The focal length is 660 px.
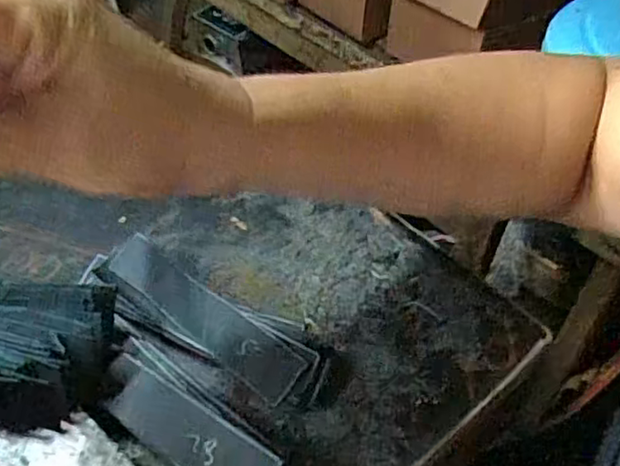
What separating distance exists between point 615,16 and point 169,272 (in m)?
0.560

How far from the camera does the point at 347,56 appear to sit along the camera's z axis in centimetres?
109.4

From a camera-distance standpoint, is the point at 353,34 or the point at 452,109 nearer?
the point at 452,109

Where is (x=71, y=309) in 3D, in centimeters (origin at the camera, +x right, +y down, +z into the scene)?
(-10.7, 3.5, 29.7)

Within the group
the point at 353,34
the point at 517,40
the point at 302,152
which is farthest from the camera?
the point at 353,34

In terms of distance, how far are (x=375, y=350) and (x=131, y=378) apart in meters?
0.117

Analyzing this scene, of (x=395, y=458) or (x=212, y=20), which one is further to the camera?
(x=212, y=20)

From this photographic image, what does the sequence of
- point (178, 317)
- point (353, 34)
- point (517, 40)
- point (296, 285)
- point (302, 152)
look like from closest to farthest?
1. point (302, 152)
2. point (178, 317)
3. point (296, 285)
4. point (517, 40)
5. point (353, 34)

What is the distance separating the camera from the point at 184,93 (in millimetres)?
212

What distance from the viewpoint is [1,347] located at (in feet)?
0.914

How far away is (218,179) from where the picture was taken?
0.239 meters

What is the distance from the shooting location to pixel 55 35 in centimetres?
18.2

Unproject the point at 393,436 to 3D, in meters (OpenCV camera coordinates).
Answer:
(0.038, 0.092, 0.298)

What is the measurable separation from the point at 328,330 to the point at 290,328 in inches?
0.77

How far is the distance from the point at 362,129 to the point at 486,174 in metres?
0.070

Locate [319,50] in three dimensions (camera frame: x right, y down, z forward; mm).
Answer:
(16, -321, 1155)

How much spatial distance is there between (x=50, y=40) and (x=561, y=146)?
8.69 inches

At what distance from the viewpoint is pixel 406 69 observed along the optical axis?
295 millimetres

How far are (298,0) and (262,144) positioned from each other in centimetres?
94.8

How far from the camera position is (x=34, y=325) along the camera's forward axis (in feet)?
0.948

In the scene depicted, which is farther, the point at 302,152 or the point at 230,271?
the point at 230,271

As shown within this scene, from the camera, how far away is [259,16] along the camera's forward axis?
1.217m

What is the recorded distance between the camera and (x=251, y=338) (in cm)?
31.5
